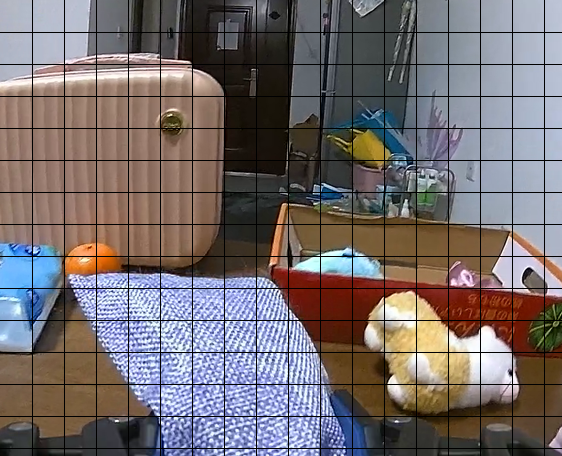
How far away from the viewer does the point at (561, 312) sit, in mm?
389 mm.
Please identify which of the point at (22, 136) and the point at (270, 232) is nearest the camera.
The point at (22, 136).
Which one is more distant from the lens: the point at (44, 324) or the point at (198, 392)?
The point at (44, 324).
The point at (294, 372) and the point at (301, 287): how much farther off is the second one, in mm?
261 mm.
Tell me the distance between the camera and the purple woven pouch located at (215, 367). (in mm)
130 mm.
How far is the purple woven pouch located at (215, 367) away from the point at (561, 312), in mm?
394 mm.
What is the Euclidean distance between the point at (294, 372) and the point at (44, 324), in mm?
353 mm.
